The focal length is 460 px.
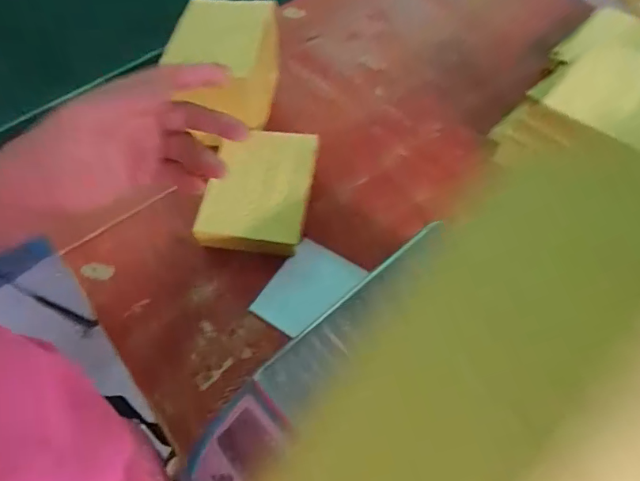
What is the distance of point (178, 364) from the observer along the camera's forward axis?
46.5cm

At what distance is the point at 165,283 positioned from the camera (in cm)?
50.4

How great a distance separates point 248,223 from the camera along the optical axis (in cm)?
51.6

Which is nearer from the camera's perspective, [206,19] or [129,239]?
[129,239]

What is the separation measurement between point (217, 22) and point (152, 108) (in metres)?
0.343

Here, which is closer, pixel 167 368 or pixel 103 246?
pixel 167 368

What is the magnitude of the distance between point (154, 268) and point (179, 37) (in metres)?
0.289

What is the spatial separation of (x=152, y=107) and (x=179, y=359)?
10.75 inches

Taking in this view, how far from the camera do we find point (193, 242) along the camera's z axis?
0.529m

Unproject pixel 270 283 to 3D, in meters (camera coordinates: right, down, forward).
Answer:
(-0.057, 0.048, 0.514)

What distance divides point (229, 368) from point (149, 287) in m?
0.131

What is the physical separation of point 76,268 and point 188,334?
169 mm

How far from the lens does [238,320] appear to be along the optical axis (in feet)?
1.614

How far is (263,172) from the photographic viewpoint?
0.555 m

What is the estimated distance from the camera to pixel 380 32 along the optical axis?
79.2 centimetres

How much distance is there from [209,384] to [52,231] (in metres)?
0.273

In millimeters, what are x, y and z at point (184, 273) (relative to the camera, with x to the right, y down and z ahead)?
(-156, 38, 514)

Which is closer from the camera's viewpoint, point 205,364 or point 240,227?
point 205,364

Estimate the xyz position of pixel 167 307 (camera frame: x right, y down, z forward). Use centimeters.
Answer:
(-16.9, 7.4, 49.2)

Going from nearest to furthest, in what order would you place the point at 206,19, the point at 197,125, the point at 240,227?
1. the point at 197,125
2. the point at 240,227
3. the point at 206,19

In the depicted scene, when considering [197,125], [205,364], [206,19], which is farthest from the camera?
[206,19]

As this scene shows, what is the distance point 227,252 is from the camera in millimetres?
533

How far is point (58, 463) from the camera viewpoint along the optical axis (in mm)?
231
